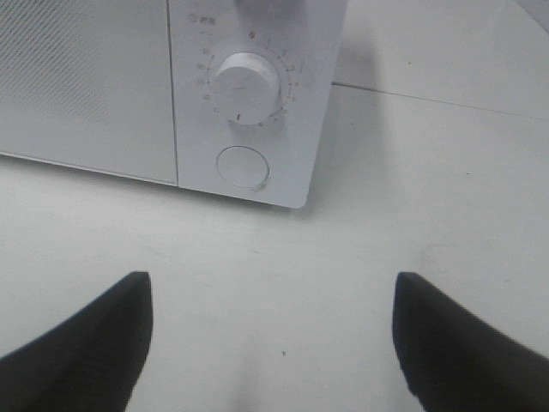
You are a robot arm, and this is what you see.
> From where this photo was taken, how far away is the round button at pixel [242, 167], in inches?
Around 11 inches.
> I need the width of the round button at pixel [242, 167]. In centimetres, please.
Around 4 centimetres.
